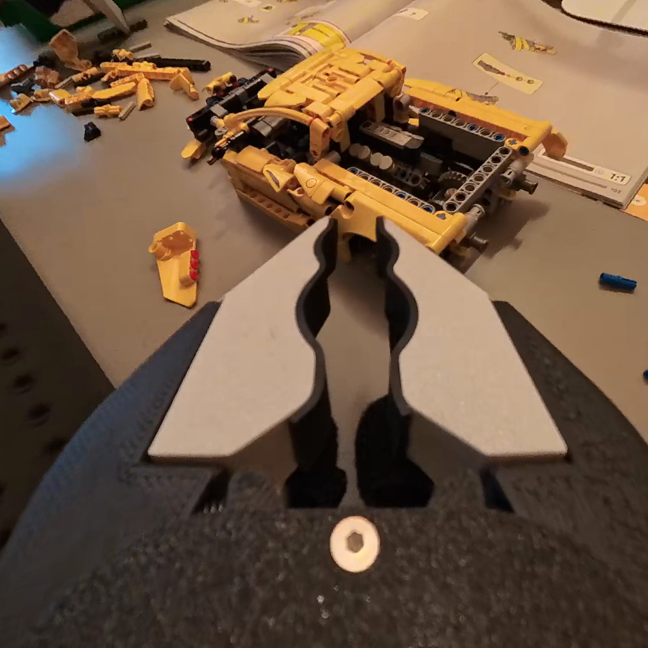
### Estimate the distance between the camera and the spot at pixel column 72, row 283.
Approximately 265mm

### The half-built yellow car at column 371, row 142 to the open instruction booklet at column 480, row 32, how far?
Approximately 183mm

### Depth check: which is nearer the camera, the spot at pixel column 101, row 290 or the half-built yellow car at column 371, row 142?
The half-built yellow car at column 371, row 142

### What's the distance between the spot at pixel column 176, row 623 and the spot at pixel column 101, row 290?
Approximately 242mm

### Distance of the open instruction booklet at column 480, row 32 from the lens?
Approximately 288mm

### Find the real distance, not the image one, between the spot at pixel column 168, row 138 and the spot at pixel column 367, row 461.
Approximately 295mm

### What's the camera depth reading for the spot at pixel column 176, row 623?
Approximately 51mm

